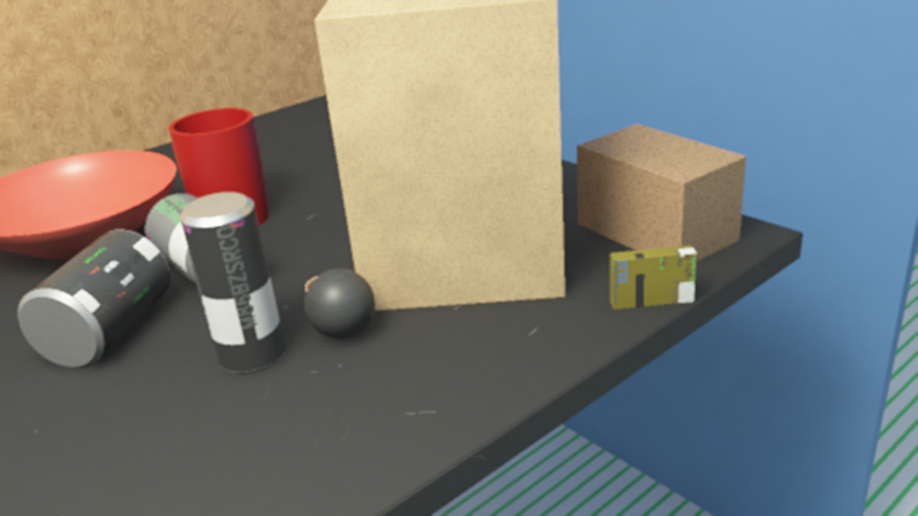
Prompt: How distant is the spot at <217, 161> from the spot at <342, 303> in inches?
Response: 11

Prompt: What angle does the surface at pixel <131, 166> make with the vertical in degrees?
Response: 39

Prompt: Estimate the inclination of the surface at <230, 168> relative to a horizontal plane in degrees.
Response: 89

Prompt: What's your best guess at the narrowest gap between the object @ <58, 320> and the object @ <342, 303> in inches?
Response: 6

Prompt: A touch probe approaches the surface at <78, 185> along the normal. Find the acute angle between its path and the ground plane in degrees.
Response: 47

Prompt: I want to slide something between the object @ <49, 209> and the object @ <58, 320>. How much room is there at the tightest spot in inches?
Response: 2

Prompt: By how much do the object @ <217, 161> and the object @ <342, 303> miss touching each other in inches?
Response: 9

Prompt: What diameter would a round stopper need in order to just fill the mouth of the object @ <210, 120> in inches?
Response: 3

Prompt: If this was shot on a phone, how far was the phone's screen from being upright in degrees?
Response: 28

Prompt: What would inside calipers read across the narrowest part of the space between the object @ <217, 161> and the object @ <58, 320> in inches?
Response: 5

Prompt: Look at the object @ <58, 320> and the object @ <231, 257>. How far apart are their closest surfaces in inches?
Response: 3

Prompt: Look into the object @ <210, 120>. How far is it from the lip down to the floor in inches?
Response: 4

